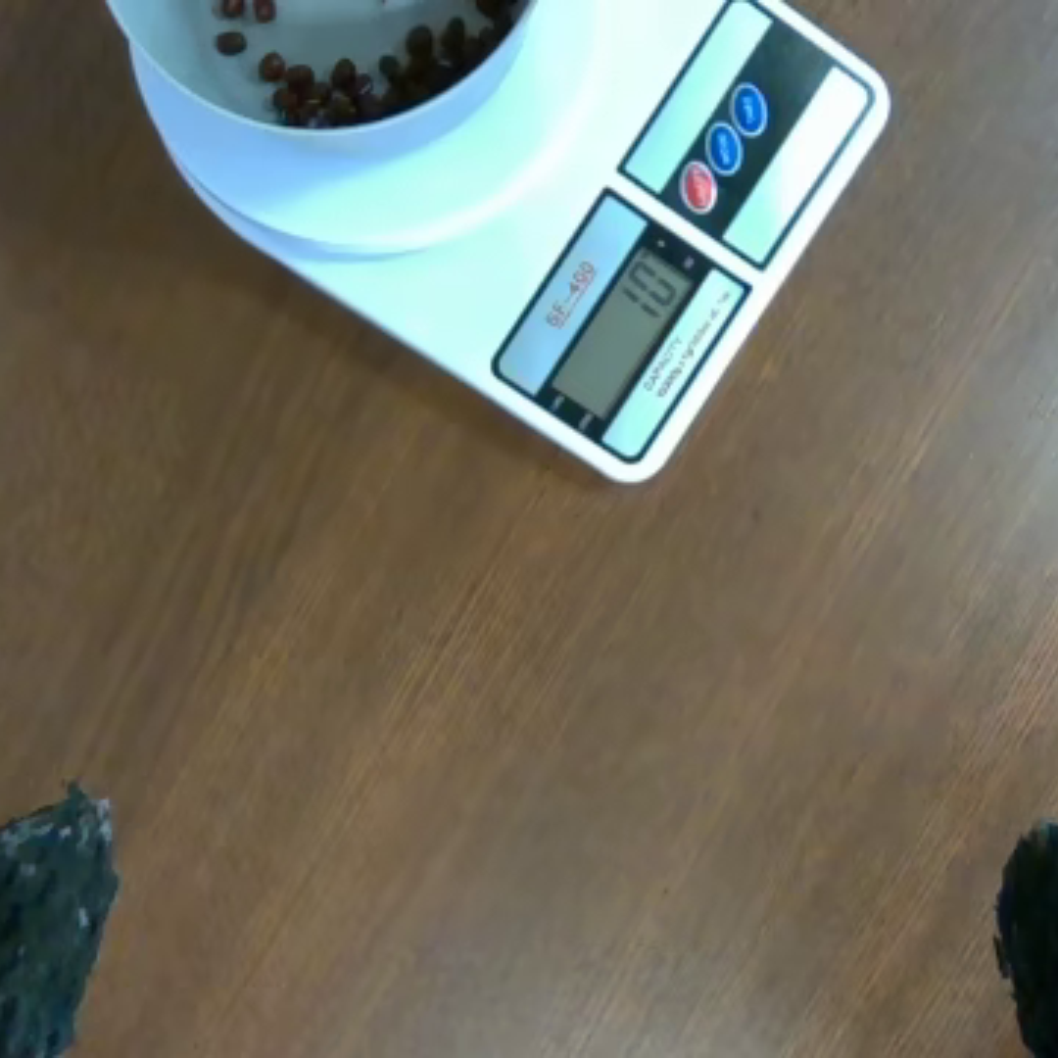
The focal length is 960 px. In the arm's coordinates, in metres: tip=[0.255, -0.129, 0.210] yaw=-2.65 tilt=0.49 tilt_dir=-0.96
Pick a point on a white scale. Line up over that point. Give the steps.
White scale: pixel (565, 245)
Going straight down, the gripper lands at: (608, 652)
Gap right in the image ≈ -0.014 m
Gap up in the image ≈ 0.128 m
Image right, in the arm's axes = (cos(yaw), sin(yaw)) = (cos(-2.65), sin(-2.65)) = (-0.882, -0.472)
Image up, in the arm's axes = (-sin(yaw), cos(yaw)) = (0.472, -0.882)
Move = gap right × image right + gap up × image up = -0.014 × (-0.882, -0.472) + 0.128 × (0.472, -0.882) = (0.073, -0.106) m
New position = tip + move = (0.255, -0.129) + (0.073, -0.106) = (0.328, -0.235) m
Length of the move = √(0.073² + (-0.106)²) = 0.129 m
Lined up already (within 0.02 m)? 0.129 ≥ 0.02, so no
